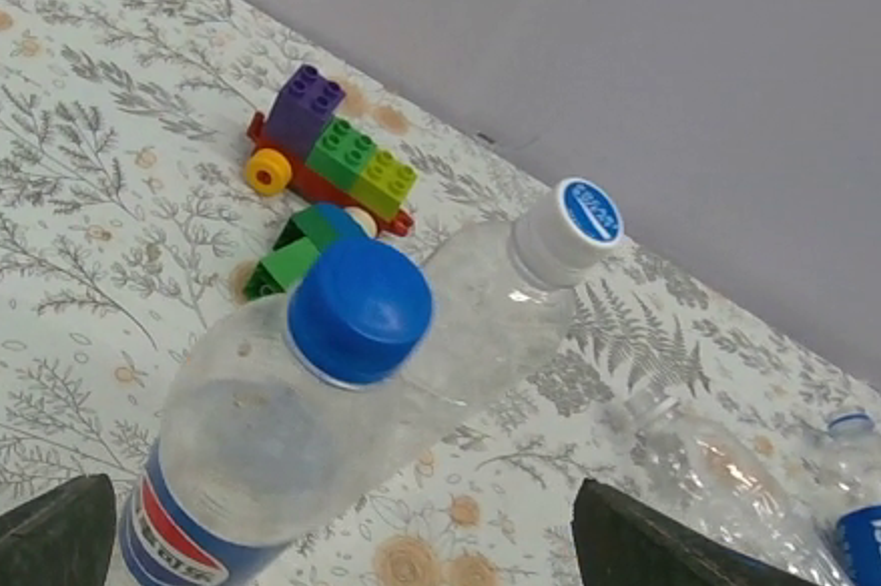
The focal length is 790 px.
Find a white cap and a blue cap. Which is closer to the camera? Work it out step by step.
White cap: pixel (570, 227), depth ≈ 26.1 cm
Blue cap: pixel (360, 312), depth ≈ 17.1 cm
Depths: 17.1 < 26.1
Answer: blue cap
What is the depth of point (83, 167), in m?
0.45
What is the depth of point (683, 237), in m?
0.66
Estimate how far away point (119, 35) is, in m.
0.51
